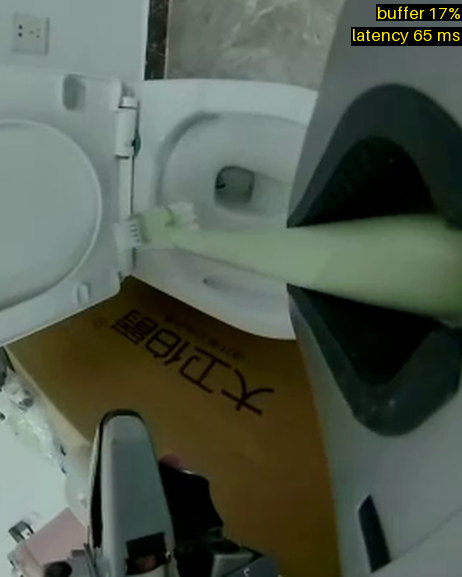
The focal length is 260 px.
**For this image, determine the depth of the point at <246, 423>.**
In this image, the depth of the point at <246, 423> is roughly 42.1 centimeters.

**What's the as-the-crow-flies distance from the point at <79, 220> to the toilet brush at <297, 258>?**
A straight line from the point at <79, 220> to the toilet brush at <297, 258> would be 35.3 centimeters long.

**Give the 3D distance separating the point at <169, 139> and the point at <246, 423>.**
In the real scene, the point at <169, 139> and the point at <246, 423> are separated by 47.6 centimeters, point to point.

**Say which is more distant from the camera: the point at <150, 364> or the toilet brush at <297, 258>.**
Between the point at <150, 364> and the toilet brush at <297, 258>, the object deeper in the scene is the point at <150, 364>.

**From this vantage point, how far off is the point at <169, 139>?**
In camera coordinates, the point at <169, 139> has a depth of 35.9 centimeters.

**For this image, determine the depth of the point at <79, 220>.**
The point at <79, 220> is at a depth of 33.1 centimeters.

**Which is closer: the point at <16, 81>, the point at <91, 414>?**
In the comparison between the point at <16, 81> and the point at <91, 414>, the closer to the camera is the point at <16, 81>.

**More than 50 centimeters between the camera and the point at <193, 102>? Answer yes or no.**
no

